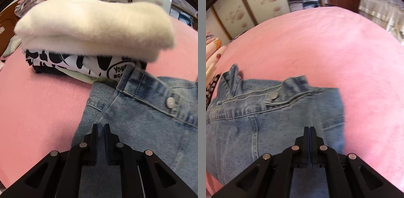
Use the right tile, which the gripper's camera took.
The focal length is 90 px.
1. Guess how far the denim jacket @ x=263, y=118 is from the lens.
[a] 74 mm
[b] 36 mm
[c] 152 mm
[c]
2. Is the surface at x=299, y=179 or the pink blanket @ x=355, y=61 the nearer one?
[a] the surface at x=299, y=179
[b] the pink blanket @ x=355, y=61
[a]
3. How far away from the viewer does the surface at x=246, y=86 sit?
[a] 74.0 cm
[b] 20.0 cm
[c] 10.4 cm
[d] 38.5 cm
[b]
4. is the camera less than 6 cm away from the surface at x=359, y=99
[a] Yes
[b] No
[b]
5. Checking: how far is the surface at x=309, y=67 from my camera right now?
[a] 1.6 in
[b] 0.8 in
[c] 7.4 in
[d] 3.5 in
[c]
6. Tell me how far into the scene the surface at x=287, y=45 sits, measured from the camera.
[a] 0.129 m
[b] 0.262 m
[b]
